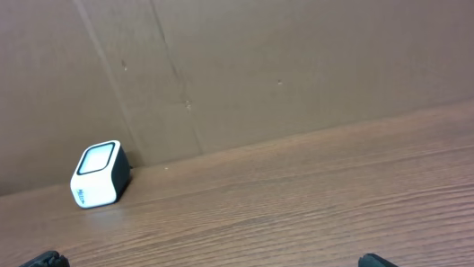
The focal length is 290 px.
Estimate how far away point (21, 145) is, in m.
0.737
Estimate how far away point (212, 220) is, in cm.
42.9
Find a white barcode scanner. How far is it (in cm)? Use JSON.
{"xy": [100, 179], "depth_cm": 54.7}
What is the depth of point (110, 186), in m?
0.551
